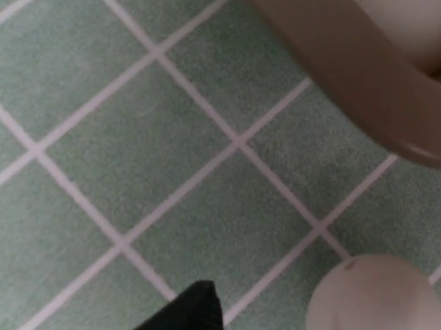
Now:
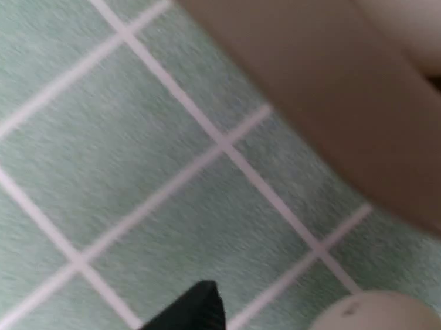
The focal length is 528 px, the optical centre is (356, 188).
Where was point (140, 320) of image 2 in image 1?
[173, 293]
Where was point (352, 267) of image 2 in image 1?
[347, 241]
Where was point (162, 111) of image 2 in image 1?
[188, 116]
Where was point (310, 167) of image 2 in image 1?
[311, 160]
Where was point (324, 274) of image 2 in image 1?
[325, 249]
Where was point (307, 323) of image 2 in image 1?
[312, 288]
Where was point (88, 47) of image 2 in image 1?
[126, 65]
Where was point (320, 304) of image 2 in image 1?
[322, 272]
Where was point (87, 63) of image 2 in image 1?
[125, 78]
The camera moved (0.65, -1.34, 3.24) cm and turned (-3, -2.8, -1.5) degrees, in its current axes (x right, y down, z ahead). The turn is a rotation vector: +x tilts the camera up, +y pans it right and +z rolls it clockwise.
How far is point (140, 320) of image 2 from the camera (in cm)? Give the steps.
In image 1: (173, 293)
Lens distortion: small
Corrected for the turn = (173, 293) rotated by (3, 2.8, 1.5) degrees = (201, 259)
Shift in x = 201 - 140 = 61 px
Pixels from centre = 201 - 356 = -155 px
Depth = (focal length · move right - pixels from centre · move ahead) / shift = (528 · 0.65 - (-155) · 3.24) / 61 = (343.2 - (-502.2)) / 61 = 845.4 / 61 = 13.9 cm
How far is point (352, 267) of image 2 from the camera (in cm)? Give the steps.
In image 1: (347, 241)
Lens distortion: small
Corrected for the turn = (347, 241) rotated by (3, 2.8, 1.5) degrees = (372, 213)
Shift in y = 213 - 267 = -54 px
Pixels from centre = 213 - 188 = 25 px
Depth = (focal length · move down - pixels from centre · move ahead) / shift = (528 · (-1.34) - 25 · 3.24) / (-54) = (-707.52 - 81) / (-54) = -788.52 / (-54) = 14.6 cm
